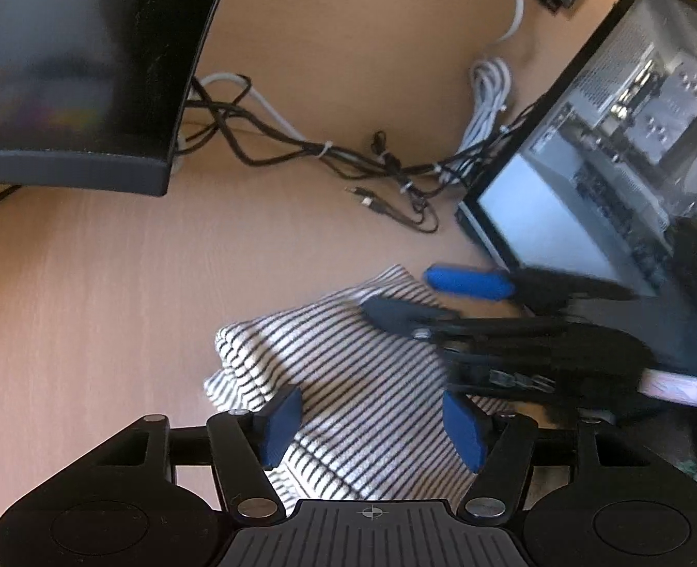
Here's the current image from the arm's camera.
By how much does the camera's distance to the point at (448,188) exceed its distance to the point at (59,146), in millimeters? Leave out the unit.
388
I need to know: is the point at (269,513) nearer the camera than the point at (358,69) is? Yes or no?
yes
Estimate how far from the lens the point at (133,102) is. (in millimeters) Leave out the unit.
126
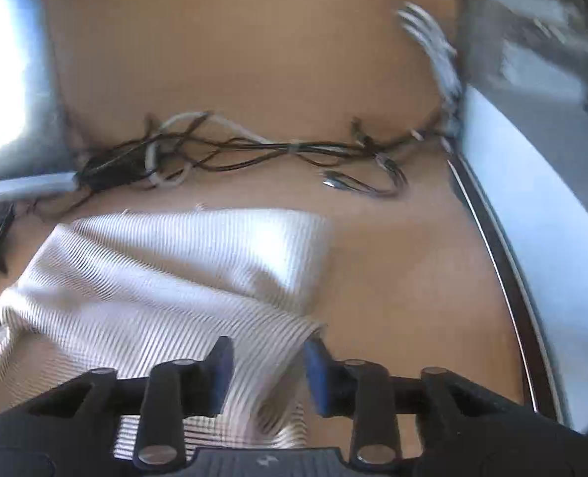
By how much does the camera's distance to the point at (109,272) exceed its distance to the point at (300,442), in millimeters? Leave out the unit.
98
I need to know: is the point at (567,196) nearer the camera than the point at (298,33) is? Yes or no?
yes
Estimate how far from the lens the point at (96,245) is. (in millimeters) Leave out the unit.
293
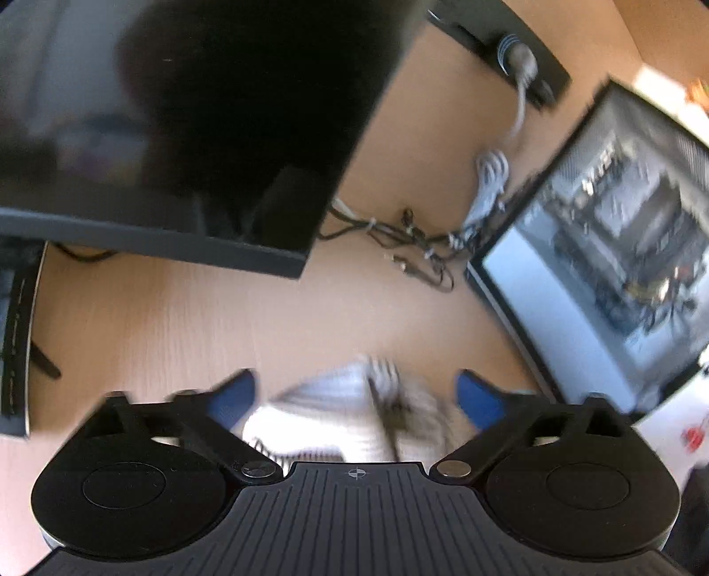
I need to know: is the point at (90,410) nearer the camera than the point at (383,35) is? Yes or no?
no
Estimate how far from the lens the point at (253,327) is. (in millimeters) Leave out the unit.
273
